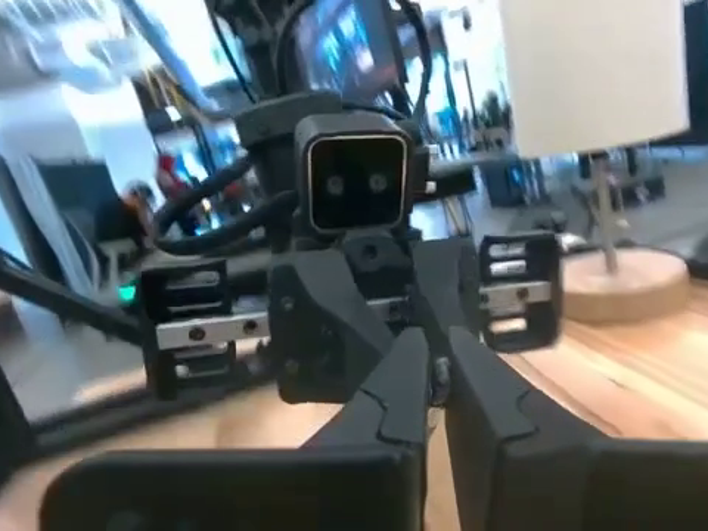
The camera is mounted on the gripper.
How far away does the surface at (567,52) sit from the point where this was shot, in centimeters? Its depth is about 40.7 cm.
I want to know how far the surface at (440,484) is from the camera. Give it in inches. Around 12.2 in.
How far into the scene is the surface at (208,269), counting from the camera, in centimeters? Maybe 20.0 cm.
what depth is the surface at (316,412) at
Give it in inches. Its depth is about 17.2 in.
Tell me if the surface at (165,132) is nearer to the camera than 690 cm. yes
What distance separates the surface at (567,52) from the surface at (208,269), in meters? About 0.373 m, straight-line.
